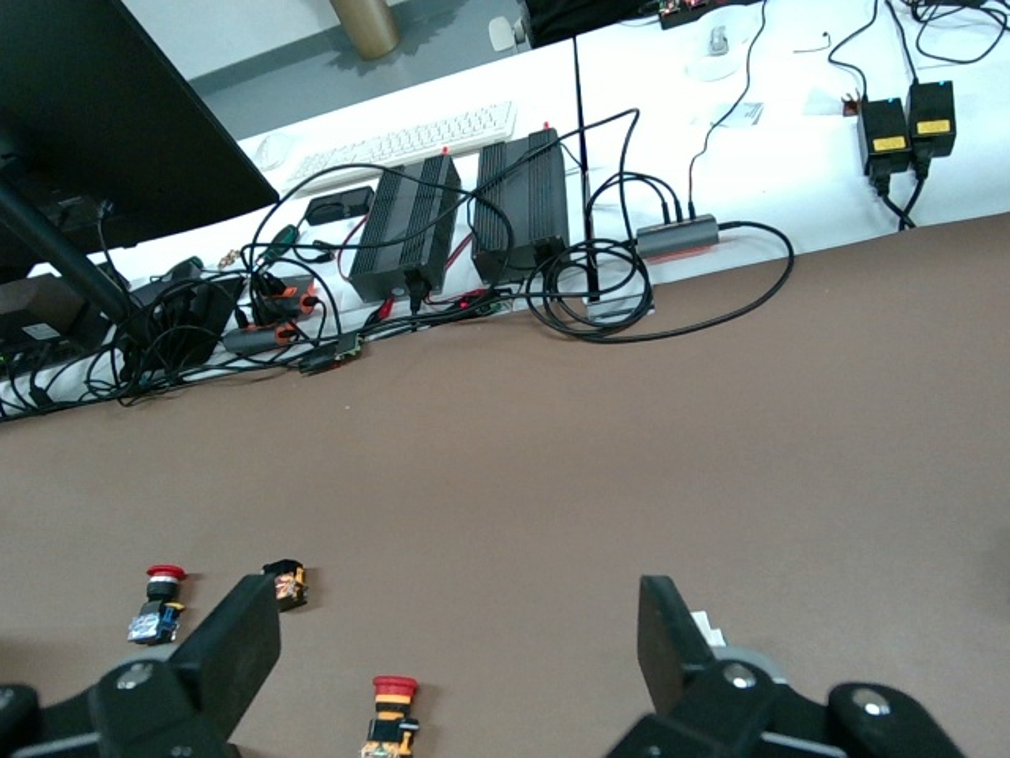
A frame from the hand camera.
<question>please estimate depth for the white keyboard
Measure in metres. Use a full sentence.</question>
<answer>The white keyboard lies at roughly 1.021 m from the camera.</answer>
